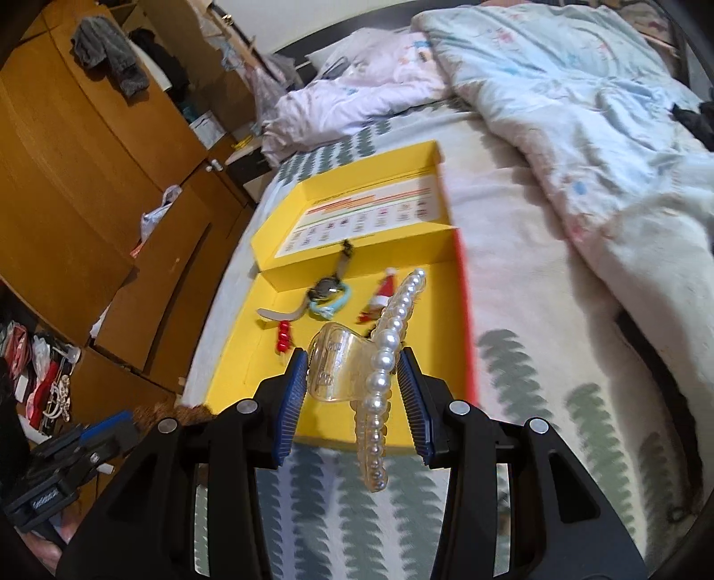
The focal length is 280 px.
The camera sees the spot at pixel (515,181) at a depth of 37.9 cm.
The z-distance from the camera to the spot at pixel (569,322) is 23.6 cm.
Of the two, the spot at pixel (311,475) and the spot at pixel (336,197), the one nearest the camera is the spot at pixel (311,475).
The vector from the spot at pixel (515,181) to the spot at pixel (569,322) has a length of 26.1 cm.
Of the spot at pixel (229,169) and the spot at pixel (549,375), the one in front from the camera's view is the spot at pixel (549,375).
The spot at pixel (286,274) lies at roughly 44.6 cm from the camera.
